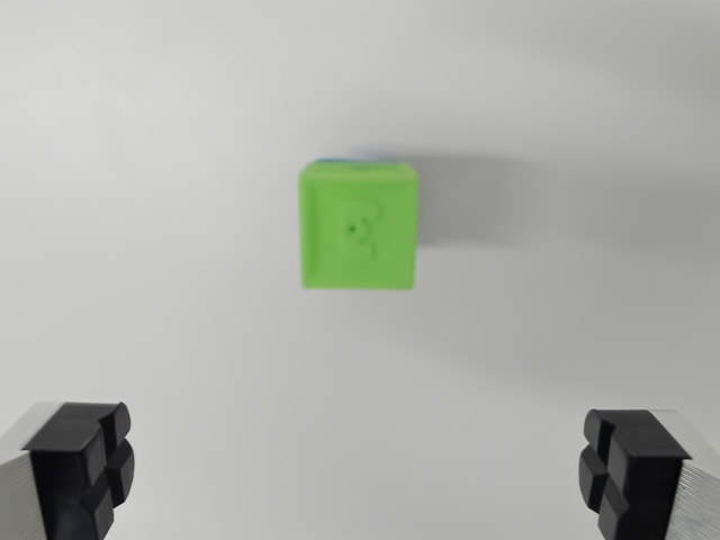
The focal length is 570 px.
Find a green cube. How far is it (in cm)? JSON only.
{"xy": [358, 205], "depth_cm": 26.0}
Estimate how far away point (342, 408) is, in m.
0.404
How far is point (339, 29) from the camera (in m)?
0.334
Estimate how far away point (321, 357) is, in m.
0.393
